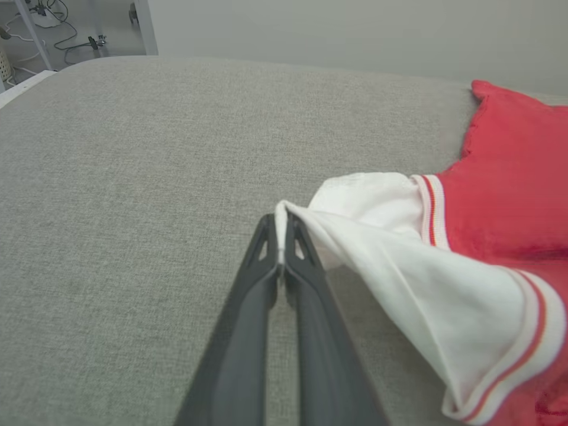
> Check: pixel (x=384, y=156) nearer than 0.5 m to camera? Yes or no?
yes
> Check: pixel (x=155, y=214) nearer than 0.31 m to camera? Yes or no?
yes
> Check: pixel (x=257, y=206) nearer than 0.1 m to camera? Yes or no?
no
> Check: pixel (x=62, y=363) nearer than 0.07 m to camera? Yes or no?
no
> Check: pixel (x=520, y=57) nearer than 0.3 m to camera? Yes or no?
no
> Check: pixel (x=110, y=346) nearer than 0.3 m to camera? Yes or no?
yes
